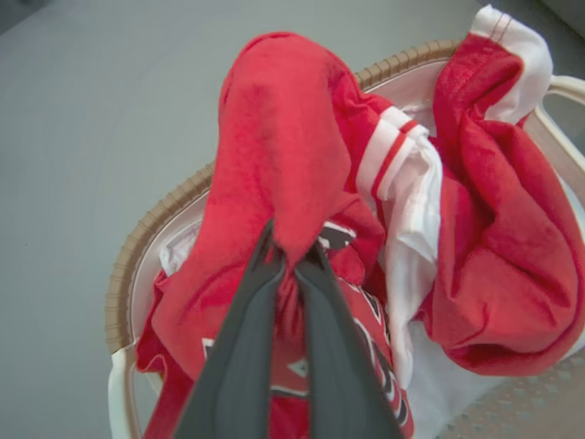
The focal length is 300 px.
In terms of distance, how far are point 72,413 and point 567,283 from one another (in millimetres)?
418

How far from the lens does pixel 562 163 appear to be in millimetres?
196

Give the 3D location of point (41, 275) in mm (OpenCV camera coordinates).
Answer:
(-278, 63, 316)

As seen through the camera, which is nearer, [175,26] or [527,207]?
[527,207]

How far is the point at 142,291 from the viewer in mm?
157

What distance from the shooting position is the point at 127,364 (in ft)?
0.448

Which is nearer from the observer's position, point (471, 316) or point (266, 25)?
point (471, 316)

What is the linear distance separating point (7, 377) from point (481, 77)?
1.639 ft

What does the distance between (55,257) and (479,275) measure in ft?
1.293

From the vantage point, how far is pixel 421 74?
0.616ft

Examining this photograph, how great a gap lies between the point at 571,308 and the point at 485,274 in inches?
1.40

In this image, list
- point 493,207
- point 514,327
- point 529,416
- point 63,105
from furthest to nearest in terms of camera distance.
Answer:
1. point 63,105
2. point 529,416
3. point 493,207
4. point 514,327

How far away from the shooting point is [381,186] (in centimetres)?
14.8

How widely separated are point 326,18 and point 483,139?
286 millimetres

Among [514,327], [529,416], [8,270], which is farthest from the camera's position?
[8,270]

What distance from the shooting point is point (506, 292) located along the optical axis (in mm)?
145

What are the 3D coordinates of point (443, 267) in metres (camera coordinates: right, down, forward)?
(0.074, 0.024, 0.149)

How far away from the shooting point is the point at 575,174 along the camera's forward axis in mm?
192

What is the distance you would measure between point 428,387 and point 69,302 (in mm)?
352

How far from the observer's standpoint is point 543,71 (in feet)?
0.498

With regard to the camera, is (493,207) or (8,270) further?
(8,270)

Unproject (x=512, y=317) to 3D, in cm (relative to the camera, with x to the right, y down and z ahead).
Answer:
(10.2, 4.5, 14.0)

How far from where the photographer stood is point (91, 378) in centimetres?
29.7
